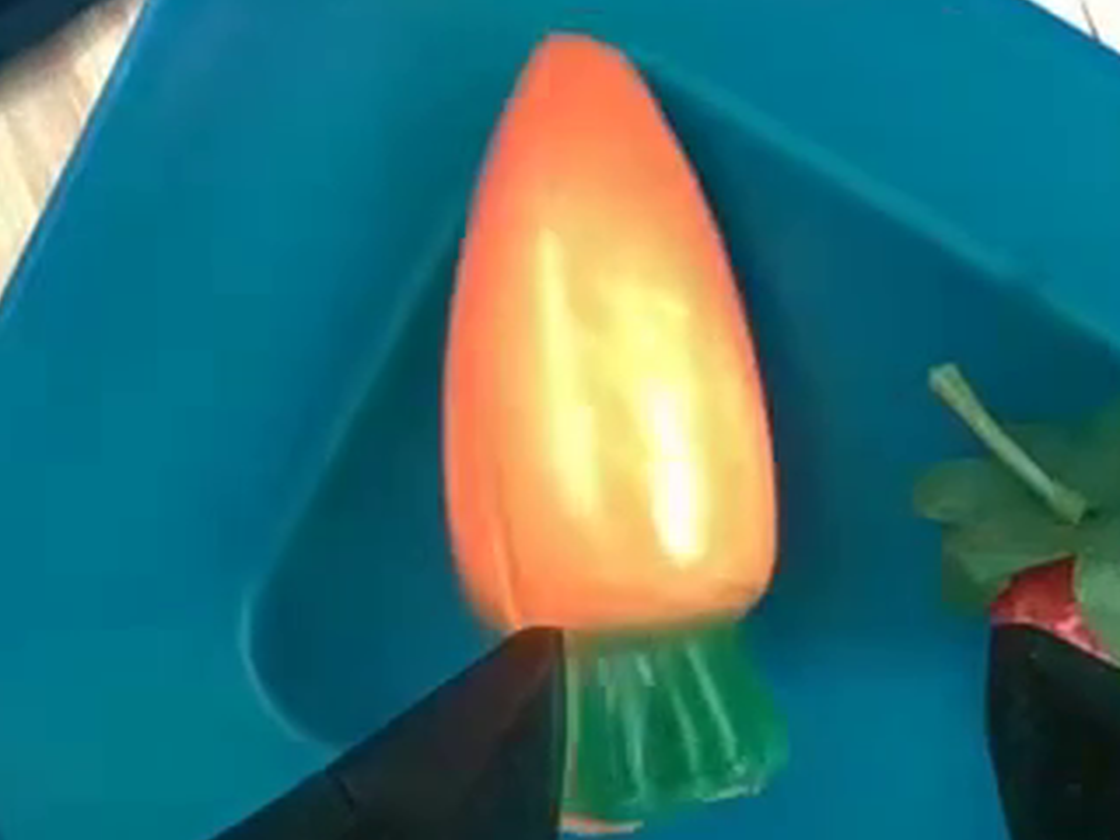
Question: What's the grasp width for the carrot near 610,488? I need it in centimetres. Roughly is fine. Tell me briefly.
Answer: The carrot near 610,488 is approximately 4 cm in width.

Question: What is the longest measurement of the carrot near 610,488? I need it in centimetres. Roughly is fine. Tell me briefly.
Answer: At its longest, the carrot near 610,488 measures roughly 9 cm.

